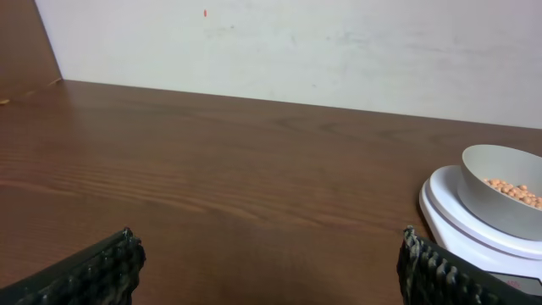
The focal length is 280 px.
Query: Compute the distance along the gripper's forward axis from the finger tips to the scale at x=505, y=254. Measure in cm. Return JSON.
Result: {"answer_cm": 12.6}
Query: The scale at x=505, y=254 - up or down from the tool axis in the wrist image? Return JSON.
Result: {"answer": "down"}
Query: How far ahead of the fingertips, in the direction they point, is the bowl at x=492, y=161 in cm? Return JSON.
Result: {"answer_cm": 21.9}
